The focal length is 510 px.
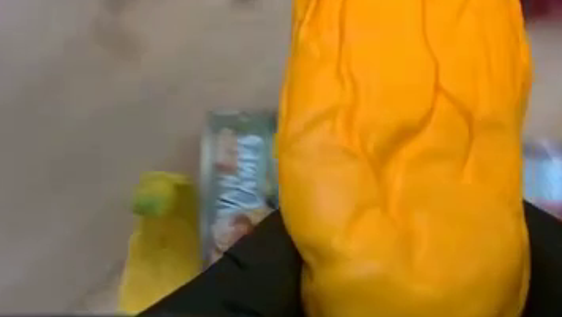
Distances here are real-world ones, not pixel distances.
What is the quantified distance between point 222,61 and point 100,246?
0.122m

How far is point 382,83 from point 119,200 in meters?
0.249

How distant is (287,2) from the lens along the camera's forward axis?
0.302 metres

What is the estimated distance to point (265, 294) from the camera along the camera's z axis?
66 mm

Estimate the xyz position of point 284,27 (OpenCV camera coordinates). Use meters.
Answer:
(0.003, -0.077, 0.302)

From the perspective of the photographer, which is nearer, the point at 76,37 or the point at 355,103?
the point at 355,103

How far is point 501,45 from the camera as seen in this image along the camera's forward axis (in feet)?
0.261

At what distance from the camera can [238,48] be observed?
0.301m

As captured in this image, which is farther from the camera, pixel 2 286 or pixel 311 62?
pixel 2 286

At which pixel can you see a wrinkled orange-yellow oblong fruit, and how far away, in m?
[406,130], 0.075 m

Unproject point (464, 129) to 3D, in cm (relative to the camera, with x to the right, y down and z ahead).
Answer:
(2.8, -0.4, 7.6)

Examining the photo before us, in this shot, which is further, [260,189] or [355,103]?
[260,189]

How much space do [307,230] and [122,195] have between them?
242 mm

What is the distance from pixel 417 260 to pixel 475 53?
3.4cm

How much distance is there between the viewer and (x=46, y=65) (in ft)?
0.979

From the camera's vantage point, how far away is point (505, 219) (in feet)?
0.245

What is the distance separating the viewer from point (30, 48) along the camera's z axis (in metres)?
0.298

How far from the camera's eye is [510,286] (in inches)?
2.88
